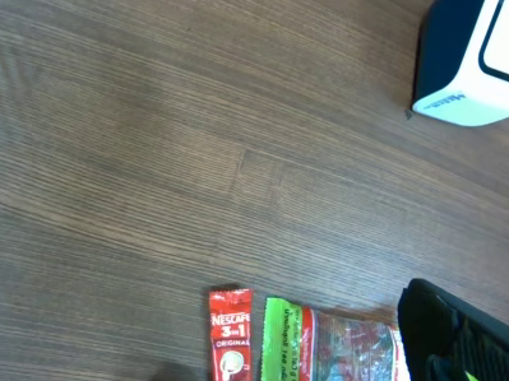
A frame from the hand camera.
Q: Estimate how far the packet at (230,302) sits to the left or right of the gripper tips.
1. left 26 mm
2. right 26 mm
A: 2. right 26 mm
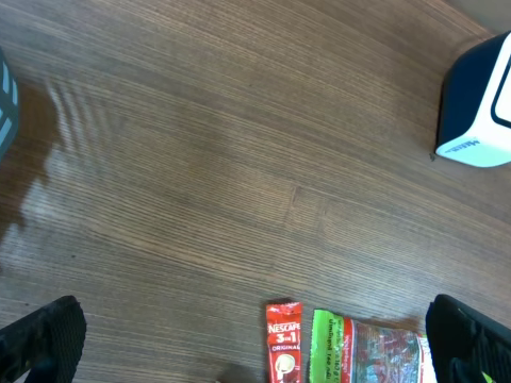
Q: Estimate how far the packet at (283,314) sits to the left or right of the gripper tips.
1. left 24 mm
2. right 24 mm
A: 2. right 24 mm
